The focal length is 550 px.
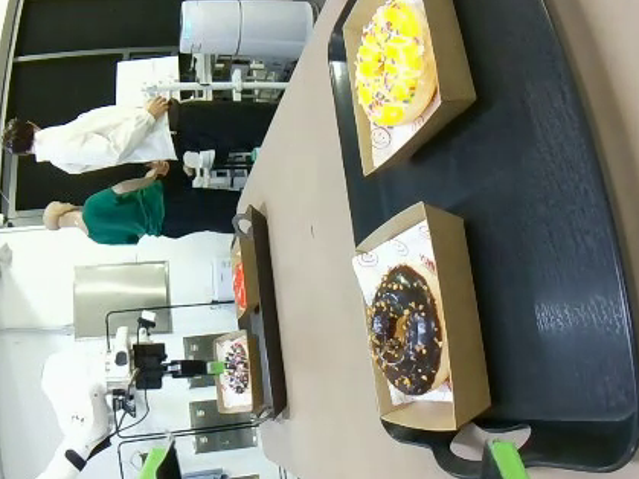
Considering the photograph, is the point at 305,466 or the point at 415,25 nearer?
the point at 415,25

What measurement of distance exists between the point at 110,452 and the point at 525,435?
13.546 ft

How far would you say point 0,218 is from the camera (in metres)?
4.028

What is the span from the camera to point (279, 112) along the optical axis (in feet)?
2.737

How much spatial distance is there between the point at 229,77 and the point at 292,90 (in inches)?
113.50

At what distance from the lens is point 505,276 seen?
315mm

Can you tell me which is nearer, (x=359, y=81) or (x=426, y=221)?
(x=426, y=221)

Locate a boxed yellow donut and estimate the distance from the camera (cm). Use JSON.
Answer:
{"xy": [394, 61], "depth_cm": 37.0}

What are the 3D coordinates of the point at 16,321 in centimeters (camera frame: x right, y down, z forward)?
(-236.7, 58.2, 383.9)

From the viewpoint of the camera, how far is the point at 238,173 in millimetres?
3353

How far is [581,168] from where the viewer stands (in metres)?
0.251

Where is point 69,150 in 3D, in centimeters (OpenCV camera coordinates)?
(-110.4, -41.6, 227.5)

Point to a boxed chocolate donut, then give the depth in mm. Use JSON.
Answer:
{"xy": [409, 327], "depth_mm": 362}

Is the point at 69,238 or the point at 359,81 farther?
the point at 69,238

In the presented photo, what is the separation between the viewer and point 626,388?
22.3 centimetres

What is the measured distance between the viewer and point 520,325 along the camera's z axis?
0.302 meters

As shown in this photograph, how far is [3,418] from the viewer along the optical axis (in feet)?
11.839

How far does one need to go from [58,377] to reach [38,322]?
3422mm

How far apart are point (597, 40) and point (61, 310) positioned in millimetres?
4340
